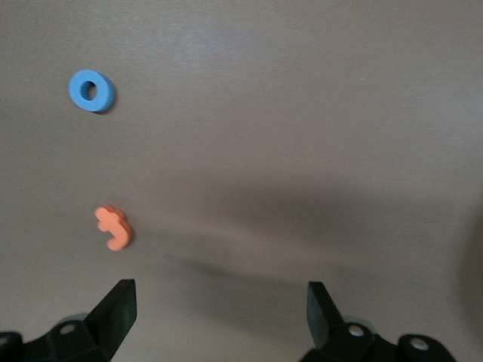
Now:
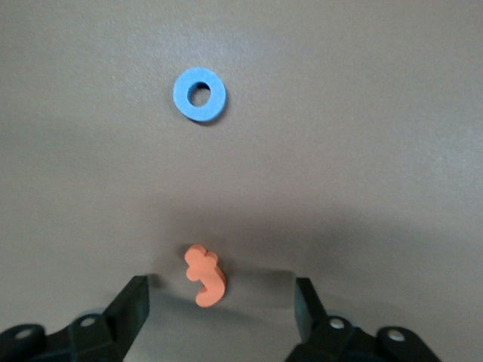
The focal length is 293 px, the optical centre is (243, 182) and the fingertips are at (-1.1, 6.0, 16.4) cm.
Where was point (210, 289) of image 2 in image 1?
[117, 237]
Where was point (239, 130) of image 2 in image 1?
[129, 117]
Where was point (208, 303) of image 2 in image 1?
[117, 248]
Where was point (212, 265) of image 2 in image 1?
[116, 219]
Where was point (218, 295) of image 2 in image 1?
[124, 241]
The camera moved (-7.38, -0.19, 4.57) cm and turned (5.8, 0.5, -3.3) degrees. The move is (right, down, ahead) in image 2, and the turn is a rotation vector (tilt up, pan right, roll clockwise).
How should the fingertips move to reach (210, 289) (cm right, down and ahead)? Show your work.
In image 1: (117, 237)
Lens distortion: small
Without the rotation = (117, 237) rotated by (-5.8, -0.5, 3.3) degrees = (107, 261)
Parallax in x = 107 - 210 = -103 px
Pixels from centre = 107 - 243 = -136 px
Depth = (focal length · move right - pixels from centre · move ahead) / parallax = (293 · (-7.38) - (-136) · 4.57) / (-103) = (-2162.34 - (-621.52)) / (-103) = -1540.82 / (-103) = 15.0 cm
Right of the camera = (x - centre x) · depth / focal length = (210 - 243) · 15.0 / 293 = -1.7 cm
Down from the camera = (y - centre y) · depth / focal length = (289 - 182) · 15.0 / 293 = 5.5 cm
From the fingertips = (right, down, depth) - fingertips = (-1.7, 5.5, 15.0) - (-1.1, 6.0, 16.4) = (-0.6, -0.5, -1.4) cm
Between the fingers? yes
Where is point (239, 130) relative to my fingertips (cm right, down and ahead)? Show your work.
In image 1: (129, 117)
Lens distortion: small
Without the rotation = (129, 117) rotated by (-5.8, -0.5, 3.3) degrees = (131, 141)
Parallax in x = 131 - 239 = -108 px
Pixels from centre = 131 - 243 = -112 px
Depth = (focal length · move right - pixels from centre · move ahead) / parallax = (293 · (-7.38) - (-112) · 4.57) / (-108) = (-2162.34 - (-511.84)) / (-108) = -1650.5 / (-108) = 15.3 cm
Right of the camera = (x - centre x) · depth / focal length = (239 - 243) · 15.3 / 293 = -0.2 cm
Down from the camera = (y - centre y) · depth / focal length = (130 - 182) · 15.3 / 293 = -2.7 cm
From the fingertips = (right, down, depth) - fingertips = (-0.2, -2.7, 15.3) - (-1.1, 6.0, 16.4) = (0.9, -8.7, -1.1) cm
Between the fingers? no
